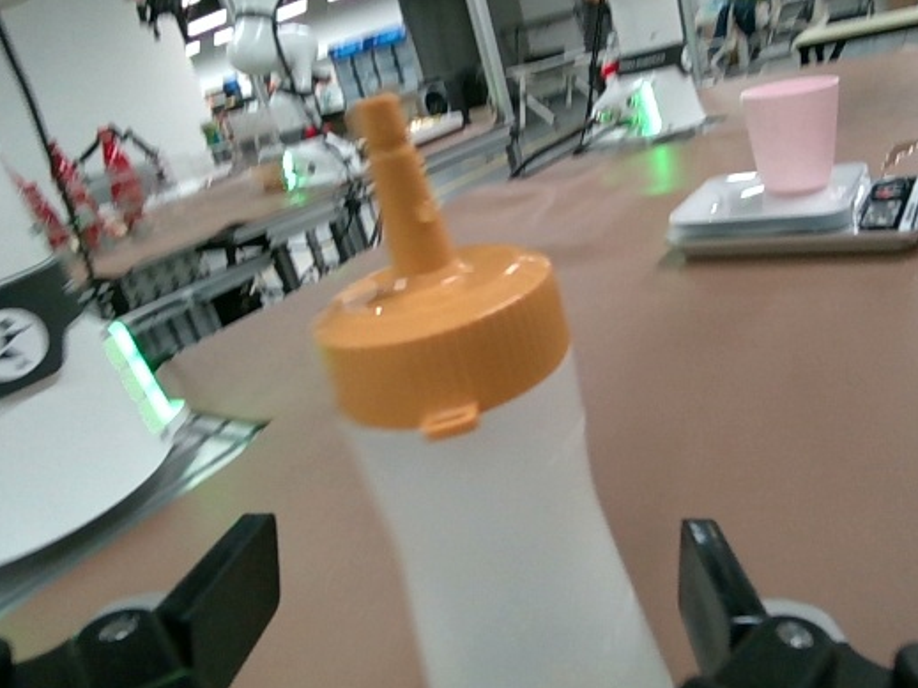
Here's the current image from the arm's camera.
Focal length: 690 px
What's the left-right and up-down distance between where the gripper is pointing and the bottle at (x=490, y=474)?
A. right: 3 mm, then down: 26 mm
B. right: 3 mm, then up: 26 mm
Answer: B.
